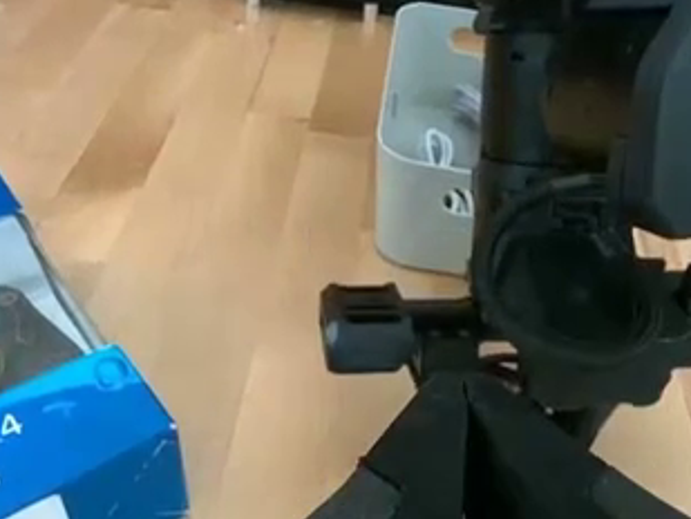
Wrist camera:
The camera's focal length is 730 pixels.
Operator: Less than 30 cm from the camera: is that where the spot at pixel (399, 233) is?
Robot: No.
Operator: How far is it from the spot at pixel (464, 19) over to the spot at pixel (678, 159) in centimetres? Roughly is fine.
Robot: 35 cm.
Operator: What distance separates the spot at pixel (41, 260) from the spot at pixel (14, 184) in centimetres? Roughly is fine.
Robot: 13 cm.
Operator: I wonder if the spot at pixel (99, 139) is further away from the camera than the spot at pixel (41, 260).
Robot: Yes.
